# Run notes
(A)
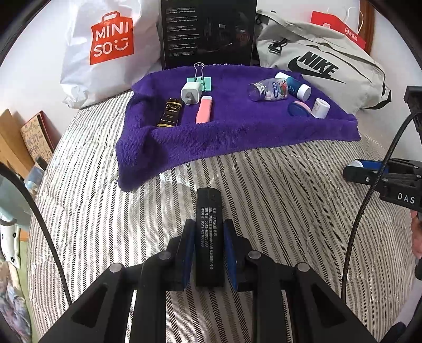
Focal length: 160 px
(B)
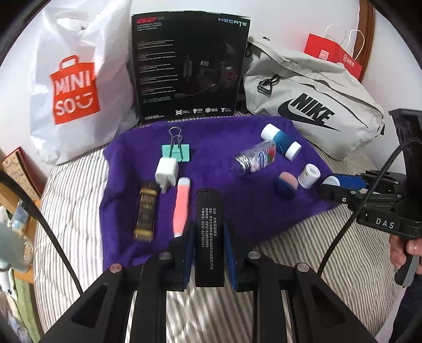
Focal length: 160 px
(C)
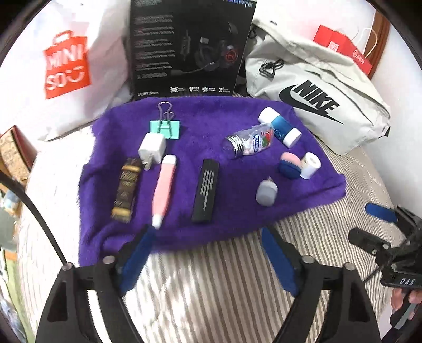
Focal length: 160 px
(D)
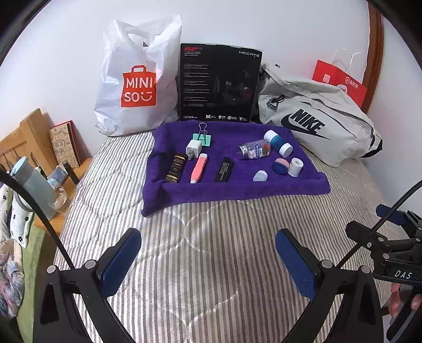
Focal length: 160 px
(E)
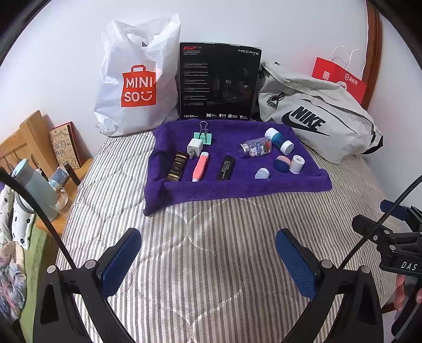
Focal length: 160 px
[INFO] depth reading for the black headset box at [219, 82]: 36.9 cm
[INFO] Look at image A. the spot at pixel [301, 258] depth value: 10.7 cm
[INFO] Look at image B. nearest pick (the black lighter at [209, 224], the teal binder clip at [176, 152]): the black lighter
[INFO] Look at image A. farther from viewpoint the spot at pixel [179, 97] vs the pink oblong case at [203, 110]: the spot at pixel [179, 97]
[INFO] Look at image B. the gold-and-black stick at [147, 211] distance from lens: 18.2 cm
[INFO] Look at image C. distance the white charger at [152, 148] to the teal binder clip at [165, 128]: 4.9 cm
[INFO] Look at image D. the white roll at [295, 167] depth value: 30.7 cm
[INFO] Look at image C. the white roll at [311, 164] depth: 19.9 cm
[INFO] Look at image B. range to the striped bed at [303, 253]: 17.5 cm
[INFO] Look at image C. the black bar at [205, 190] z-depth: 17.5 cm
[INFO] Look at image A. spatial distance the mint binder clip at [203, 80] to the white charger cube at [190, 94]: 5.5 cm
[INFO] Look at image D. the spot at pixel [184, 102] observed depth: 40.8 cm
